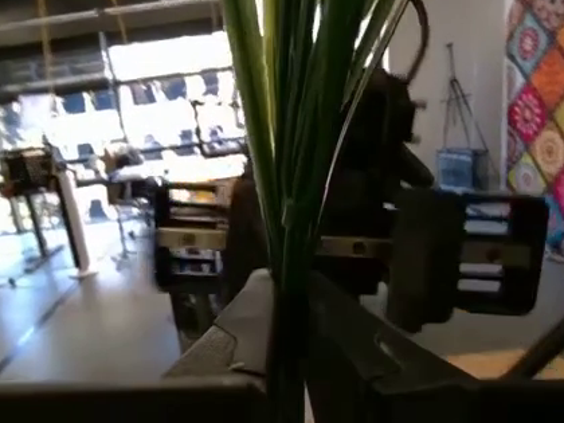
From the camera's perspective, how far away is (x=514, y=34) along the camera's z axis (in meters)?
3.156

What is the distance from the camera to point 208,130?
13.620 ft

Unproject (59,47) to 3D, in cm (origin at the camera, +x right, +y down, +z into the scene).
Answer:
(-214.2, -157.8, 402.4)

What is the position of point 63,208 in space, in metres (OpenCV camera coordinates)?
(-1.845, -0.023, 3.526)

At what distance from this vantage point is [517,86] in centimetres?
319.3

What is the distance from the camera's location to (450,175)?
457.6 centimetres

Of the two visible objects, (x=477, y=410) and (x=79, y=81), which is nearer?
(x=477, y=410)

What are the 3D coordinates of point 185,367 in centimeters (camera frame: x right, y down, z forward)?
(-1.3, 2.2, 5.9)

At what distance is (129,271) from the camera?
362.2 cm

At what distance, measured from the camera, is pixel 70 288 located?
3.387 m

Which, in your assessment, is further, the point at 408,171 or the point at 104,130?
the point at 104,130

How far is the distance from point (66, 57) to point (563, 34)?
13.134 feet

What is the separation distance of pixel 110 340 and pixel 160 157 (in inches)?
83.12

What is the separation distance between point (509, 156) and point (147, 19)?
3.407 metres

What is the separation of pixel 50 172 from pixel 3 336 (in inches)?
58.13

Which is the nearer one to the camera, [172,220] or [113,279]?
[172,220]

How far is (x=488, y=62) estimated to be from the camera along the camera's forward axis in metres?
4.158

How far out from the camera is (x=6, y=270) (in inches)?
147.70

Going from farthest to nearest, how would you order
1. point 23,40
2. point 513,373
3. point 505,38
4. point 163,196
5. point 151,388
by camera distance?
point 23,40 → point 505,38 → point 513,373 → point 163,196 → point 151,388

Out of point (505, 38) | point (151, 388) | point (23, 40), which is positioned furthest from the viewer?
point (23, 40)

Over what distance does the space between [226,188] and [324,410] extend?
14.5 cm

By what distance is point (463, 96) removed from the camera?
14.790ft

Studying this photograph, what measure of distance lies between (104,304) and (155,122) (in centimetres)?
193.8
